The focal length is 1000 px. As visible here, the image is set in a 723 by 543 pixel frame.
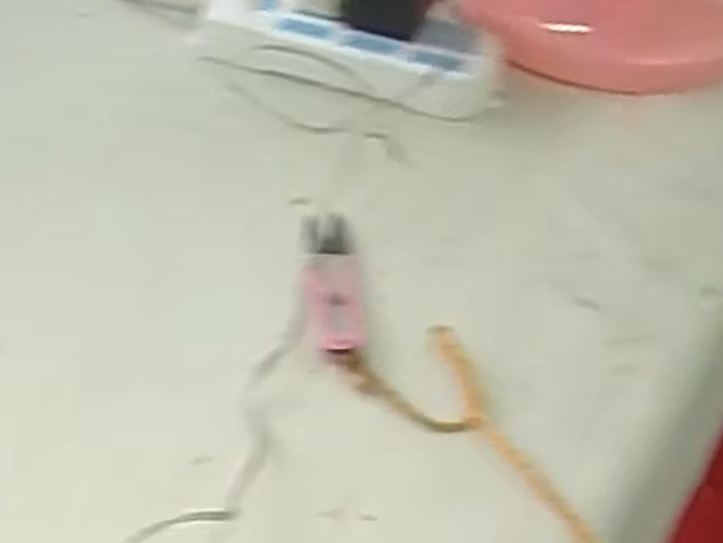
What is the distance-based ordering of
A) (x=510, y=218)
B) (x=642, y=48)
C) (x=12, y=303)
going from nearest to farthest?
(x=12, y=303)
(x=510, y=218)
(x=642, y=48)

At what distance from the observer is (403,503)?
0.391 meters

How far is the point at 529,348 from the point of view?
0.455 metres

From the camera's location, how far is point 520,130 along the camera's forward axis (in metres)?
0.602

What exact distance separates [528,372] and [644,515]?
0.242 feet

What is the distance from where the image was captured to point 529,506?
0.392 metres

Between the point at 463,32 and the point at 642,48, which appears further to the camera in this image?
the point at 642,48

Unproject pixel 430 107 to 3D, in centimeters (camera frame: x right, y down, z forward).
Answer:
(4.0, -9.5, 58.3)

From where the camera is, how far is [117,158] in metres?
0.533

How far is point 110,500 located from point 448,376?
5.96 inches

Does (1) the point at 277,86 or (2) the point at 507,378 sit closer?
(2) the point at 507,378

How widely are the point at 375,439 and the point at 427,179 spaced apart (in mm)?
183

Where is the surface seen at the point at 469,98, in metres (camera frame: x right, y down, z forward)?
(0.064, -0.103, 0.597)

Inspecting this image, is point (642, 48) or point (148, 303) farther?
point (642, 48)

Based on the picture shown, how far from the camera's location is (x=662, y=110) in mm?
630

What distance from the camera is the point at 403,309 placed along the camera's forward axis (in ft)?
1.522

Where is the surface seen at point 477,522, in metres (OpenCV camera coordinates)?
(0.043, 0.095, 0.386)

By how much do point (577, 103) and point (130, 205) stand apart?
0.969ft

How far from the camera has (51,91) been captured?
1.895 feet

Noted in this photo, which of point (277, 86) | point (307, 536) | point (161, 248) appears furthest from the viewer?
point (277, 86)

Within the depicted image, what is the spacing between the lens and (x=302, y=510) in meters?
0.384

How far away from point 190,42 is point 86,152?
0.124 meters
